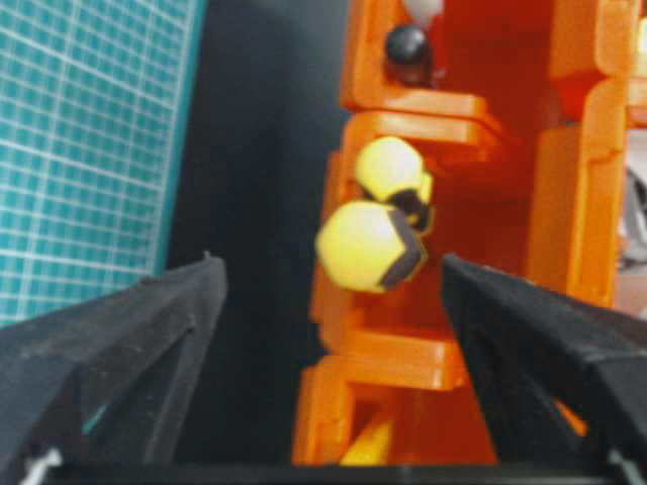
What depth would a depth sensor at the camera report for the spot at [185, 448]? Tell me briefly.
It's about 41 cm away.

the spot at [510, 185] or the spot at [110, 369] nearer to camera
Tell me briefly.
Pretty sure it's the spot at [110, 369].

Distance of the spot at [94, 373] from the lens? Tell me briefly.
Roughly 9 cm from the viewpoint.

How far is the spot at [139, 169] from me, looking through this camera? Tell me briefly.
The camera is 36 cm from the spot at [139, 169].

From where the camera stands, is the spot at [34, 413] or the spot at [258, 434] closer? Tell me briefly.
The spot at [34, 413] sits closer.

